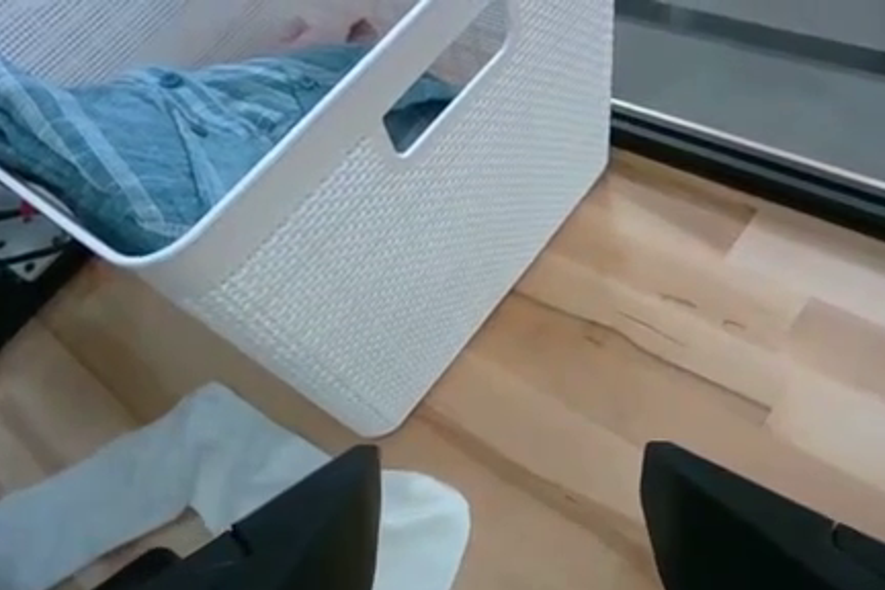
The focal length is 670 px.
Query: how far to the cloth near (142, 144) from gripper tips in each direction
1) right 15.8 cm, up 4.5 cm, forward 22.2 cm
2) left 15.8 cm, down 4.5 cm, forward 22.2 cm
3) left 15.8 cm, up 4.5 cm, forward 22.2 cm
4) right 15.8 cm, down 4.5 cm, forward 22.2 cm
Result: 3
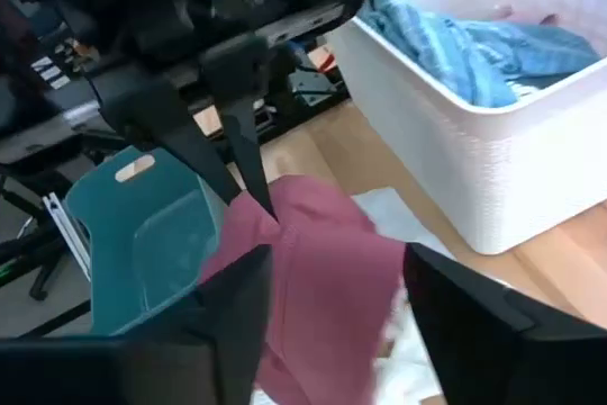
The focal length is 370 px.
Query: how far to the cloth near (512, 56) from gripper tips in each direction
1) left 19.4 cm, up 6.5 cm, forward 31.0 cm
2) right 19.4 cm, down 6.5 cm, forward 31.0 cm
3) left 19.4 cm, down 6.5 cm, forward 31.0 cm
4) right 19.4 cm, up 6.5 cm, forward 31.0 cm
Result: 4
